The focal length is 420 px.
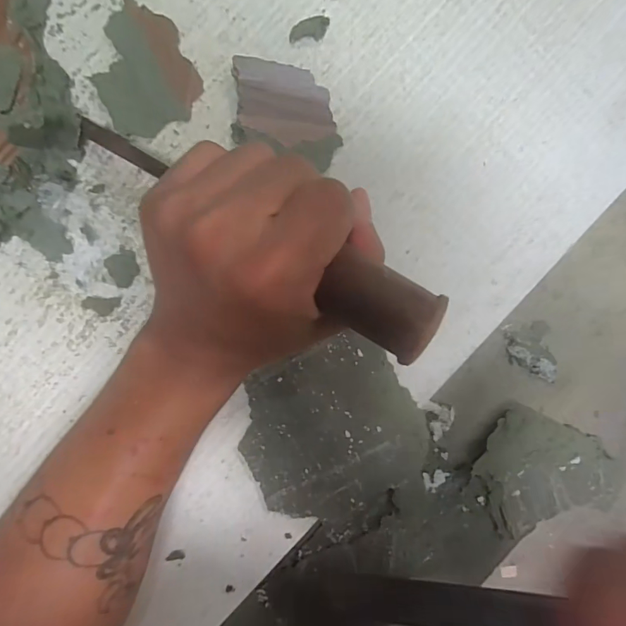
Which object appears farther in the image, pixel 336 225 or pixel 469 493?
pixel 469 493

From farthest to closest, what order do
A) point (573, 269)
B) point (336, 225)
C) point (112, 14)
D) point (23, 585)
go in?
point (573, 269) → point (112, 14) → point (23, 585) → point (336, 225)

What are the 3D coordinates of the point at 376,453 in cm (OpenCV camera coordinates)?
(4.2, 9.2, 27.4)

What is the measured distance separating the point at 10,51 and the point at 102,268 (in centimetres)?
12.8

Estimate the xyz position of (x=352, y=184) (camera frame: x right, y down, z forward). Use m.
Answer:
(0.025, -0.080, 0.263)

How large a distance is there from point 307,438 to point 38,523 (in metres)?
0.146

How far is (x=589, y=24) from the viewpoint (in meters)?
0.263

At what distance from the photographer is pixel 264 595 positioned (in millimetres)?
333

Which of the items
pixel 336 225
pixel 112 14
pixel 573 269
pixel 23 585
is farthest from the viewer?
pixel 573 269

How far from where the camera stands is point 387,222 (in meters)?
0.266

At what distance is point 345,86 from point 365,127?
0.027 metres

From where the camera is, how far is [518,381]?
0.332 m

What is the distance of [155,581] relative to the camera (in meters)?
0.280

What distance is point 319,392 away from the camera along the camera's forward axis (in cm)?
26.9

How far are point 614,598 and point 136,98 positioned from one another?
33.6cm

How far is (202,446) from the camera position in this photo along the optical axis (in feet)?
0.887

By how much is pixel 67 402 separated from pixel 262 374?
0.124 m

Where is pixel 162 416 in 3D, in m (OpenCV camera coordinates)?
(-0.072, 0.050, 0.204)

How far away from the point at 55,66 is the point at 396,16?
0.201m

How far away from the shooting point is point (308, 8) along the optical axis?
0.254 m

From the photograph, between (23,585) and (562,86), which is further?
(562,86)

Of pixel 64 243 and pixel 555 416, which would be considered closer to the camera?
pixel 64 243

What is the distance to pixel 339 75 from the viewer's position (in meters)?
0.259
